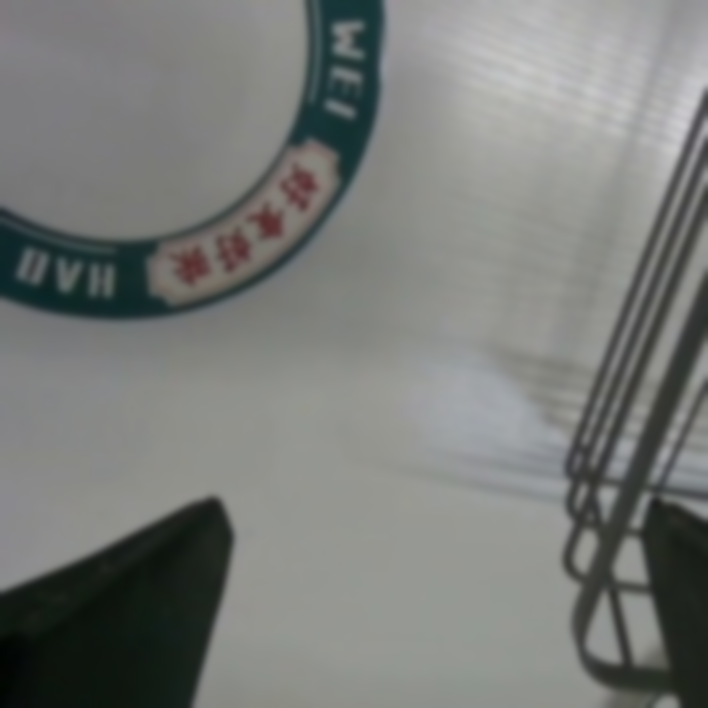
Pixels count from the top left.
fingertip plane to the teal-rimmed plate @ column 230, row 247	5.0in
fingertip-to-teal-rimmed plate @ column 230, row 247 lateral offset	2.9in to the left
